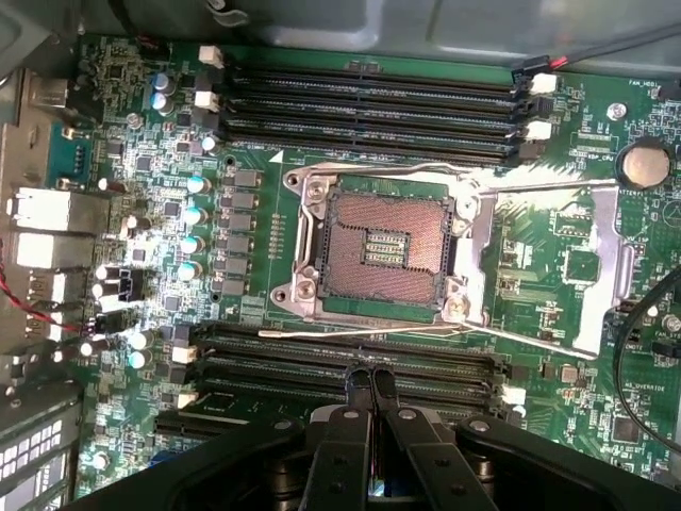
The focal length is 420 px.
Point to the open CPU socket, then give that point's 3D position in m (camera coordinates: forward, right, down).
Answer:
(383,246), at (0.197, 0.021, -0.006)

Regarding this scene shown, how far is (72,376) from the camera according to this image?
0.685 feet

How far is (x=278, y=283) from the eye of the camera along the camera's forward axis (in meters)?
0.201

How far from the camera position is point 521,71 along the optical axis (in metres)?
0.184

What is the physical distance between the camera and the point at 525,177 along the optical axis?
0.193 m

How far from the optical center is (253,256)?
0.660ft

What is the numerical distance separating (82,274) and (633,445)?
0.275m

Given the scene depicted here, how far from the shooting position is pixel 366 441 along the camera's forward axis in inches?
3.65

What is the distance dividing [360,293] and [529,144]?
3.83 inches

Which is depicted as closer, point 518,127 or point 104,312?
point 518,127

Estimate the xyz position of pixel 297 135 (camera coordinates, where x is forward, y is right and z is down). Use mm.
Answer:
(195, -20, -58)

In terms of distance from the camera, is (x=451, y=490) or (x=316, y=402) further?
(x=316, y=402)

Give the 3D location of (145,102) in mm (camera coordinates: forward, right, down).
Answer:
(205, -96, -78)

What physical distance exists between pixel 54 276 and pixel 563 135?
24.4 centimetres

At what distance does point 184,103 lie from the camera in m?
0.203

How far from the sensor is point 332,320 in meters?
0.198

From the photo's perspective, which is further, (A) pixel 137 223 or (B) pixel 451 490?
(A) pixel 137 223

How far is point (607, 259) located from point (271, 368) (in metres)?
0.147
